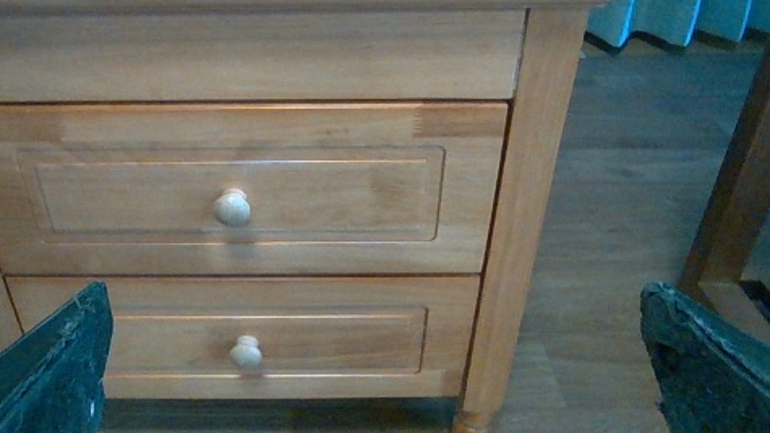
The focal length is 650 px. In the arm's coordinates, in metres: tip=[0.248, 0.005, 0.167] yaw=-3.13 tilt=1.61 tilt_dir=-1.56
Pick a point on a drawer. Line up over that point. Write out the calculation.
Drawer: at (117, 187)
Where the gripper would land: below the picture
Offset right in the picture ≈ -0.151 m
Offset up in the picture ≈ 0.309 m
Picture right, in the arm's axes = (cos(yaw), sin(yaw)) = (cos(-3.13), sin(-3.13)) = (-1.000, -0.012)
Picture up, in the arm's axes = (-sin(yaw), cos(yaw)) = (0.012, -1.000)
Move = offset right * picture right + offset up * picture up = -0.151 * (-1.000, -0.012) + 0.309 * (0.012, -1.000) = (0.155, -0.307) m
Goal = tip + move = (0.248, 0.005) + (0.155, -0.307) = (0.403, -0.302) m
Distance to move = sqrt(0.155^2 + (-0.307)^2) = 0.344 m
Already lined up (within 0.02 m)? 0.344 >= 0.02, so no
